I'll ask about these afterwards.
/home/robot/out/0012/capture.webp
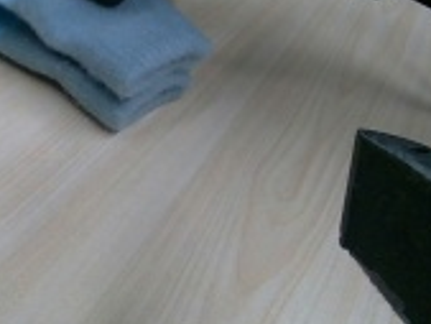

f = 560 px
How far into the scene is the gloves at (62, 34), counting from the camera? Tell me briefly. Close to 20.6cm.
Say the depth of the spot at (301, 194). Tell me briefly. 24.3cm or so.
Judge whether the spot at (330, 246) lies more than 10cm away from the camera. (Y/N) Y
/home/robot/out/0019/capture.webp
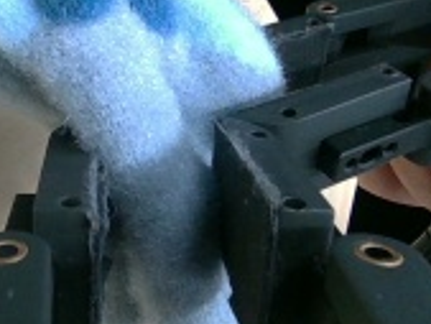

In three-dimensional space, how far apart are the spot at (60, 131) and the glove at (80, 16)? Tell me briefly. Roughly 1.8cm in a straight line.
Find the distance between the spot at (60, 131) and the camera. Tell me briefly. Depth: 8.2cm.
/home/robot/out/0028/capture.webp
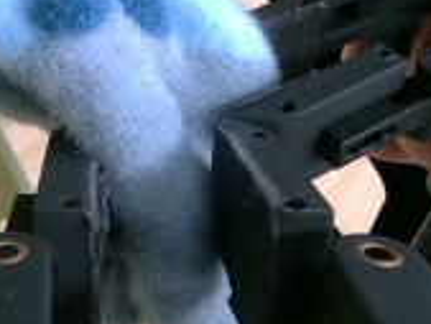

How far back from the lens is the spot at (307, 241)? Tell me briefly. It's roughly 6.7cm from the lens.
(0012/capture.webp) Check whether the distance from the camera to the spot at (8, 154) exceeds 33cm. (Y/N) N
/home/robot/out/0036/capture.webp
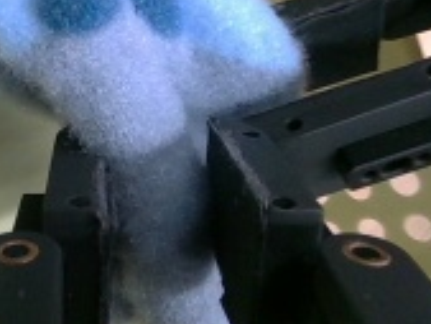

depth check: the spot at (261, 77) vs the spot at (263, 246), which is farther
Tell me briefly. I'd go with the spot at (261, 77).
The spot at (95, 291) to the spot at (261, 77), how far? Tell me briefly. Around 5.3cm, point to point.
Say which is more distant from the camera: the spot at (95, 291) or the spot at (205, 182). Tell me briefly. The spot at (205, 182) is further away.
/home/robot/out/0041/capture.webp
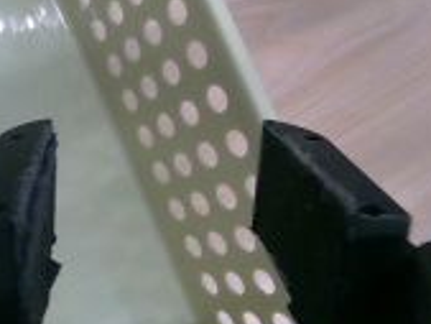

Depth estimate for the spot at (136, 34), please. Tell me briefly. The depth is 19.5cm.
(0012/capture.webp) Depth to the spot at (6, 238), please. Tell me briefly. That's 16.8cm.
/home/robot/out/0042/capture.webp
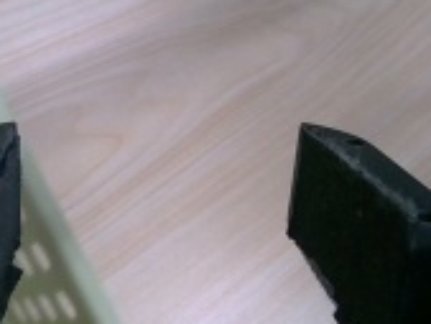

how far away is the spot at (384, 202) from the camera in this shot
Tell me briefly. Maybe 8.0cm.
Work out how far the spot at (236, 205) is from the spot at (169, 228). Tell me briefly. Around 3.9cm.
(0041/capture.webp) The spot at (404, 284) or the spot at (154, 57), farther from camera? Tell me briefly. That would be the spot at (154, 57).
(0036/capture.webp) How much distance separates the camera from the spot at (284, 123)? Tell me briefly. Approximately 9.9cm.
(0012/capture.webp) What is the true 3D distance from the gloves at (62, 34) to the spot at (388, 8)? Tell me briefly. Best guess: 30.1cm.
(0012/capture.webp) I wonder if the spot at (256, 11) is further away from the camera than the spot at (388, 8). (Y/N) N
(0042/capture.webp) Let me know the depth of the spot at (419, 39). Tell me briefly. About 38.9cm.
